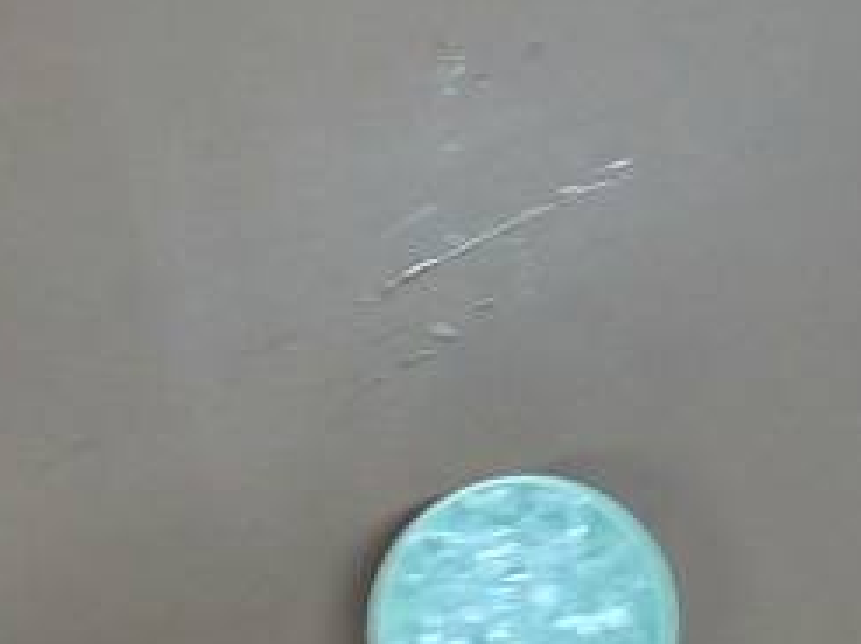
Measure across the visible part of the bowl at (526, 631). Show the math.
Actual size ≈ 14.2 cm
Opposite edges: (365, 626), (680, 626)
Size in pixels = 680 - 365 = 315 px
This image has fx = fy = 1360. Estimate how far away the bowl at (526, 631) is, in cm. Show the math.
Distance = focal length · actual size / size in pixels = 1360 · 14.2 / 315 = 61.3 cm
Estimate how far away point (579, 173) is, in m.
0.657
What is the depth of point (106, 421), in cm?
64.9
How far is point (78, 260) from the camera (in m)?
0.648
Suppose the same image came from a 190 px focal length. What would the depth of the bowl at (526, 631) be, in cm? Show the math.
Distance = focal length · actual size / size in pixels = 190 · 14.2 / 315 = 8.6 cm
